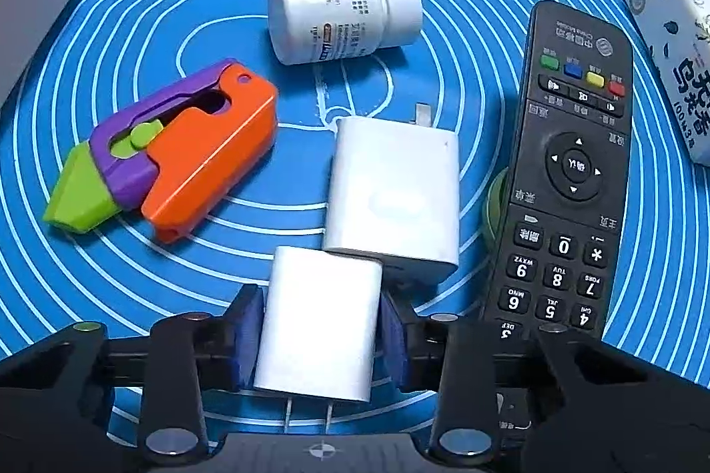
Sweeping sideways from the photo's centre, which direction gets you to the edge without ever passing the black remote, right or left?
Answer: Left
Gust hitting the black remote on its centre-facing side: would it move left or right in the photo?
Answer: Right
